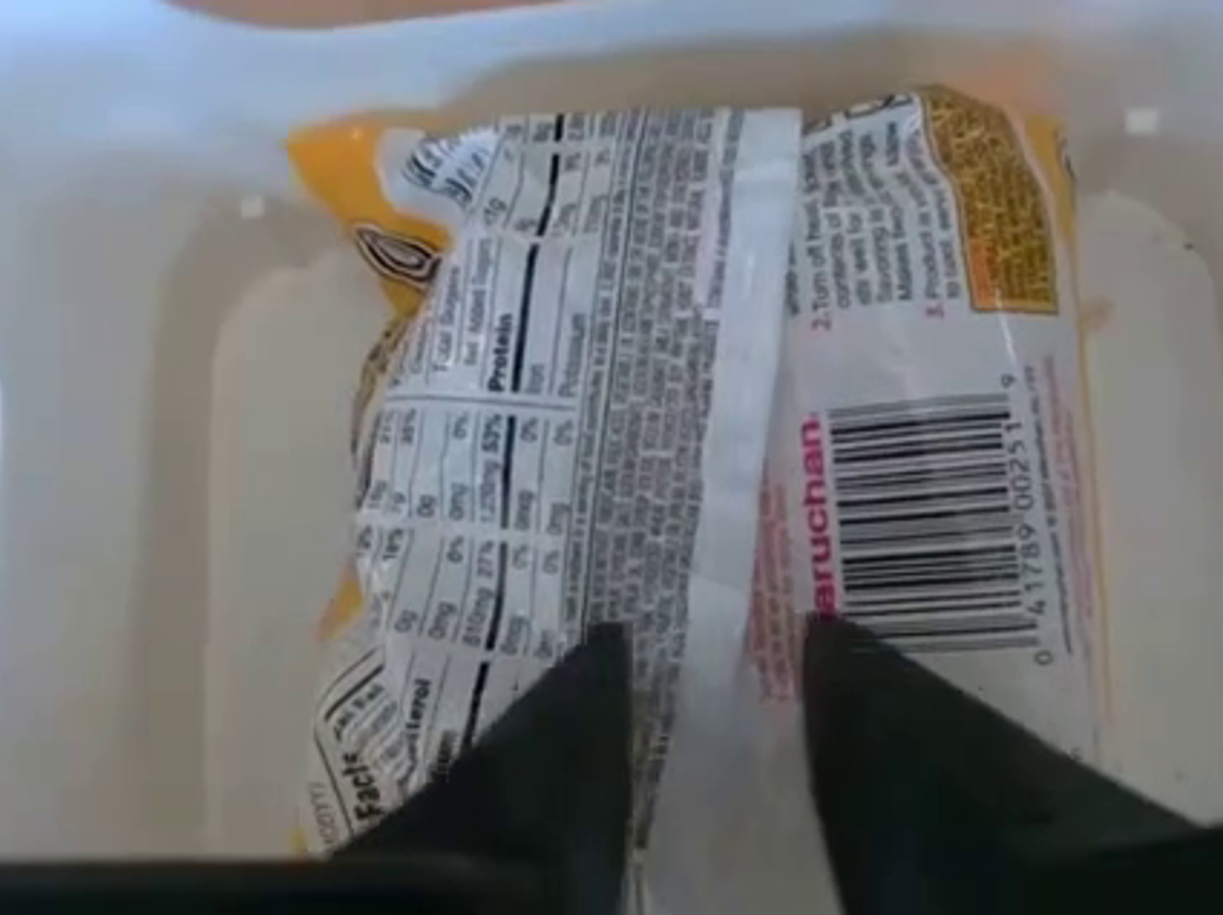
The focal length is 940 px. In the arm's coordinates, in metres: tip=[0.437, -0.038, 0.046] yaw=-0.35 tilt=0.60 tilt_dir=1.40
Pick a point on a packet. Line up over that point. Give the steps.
Packet: pixel (556, 378)
Where the gripper would land: (699, 678)
Offset right in the picture ~ -0.017 m
Offset up in the picture ~ 0.037 m
Picture right, in the arm's axes = (cos(yaw), sin(yaw)) = (cos(-0.35), sin(-0.35)) = (0.939, -0.343)
Picture up, in the arm's axes = (-sin(yaw), cos(yaw)) = (0.343, 0.939)
Move = offset right * picture right + offset up * picture up = -0.017 * (0.939, -0.343) + 0.037 * (0.343, 0.939) = (-0.003, 0.041) m
Target = tip + move = (0.437, -0.038) + (-0.003, 0.041) = (0.434, 0.003) m
Distance to move = sqrt((-0.003)**2 + 0.041**2) = 0.041 m
Lined up to begin with (within 0.02 m)? 0.041 >= 0.02, so no
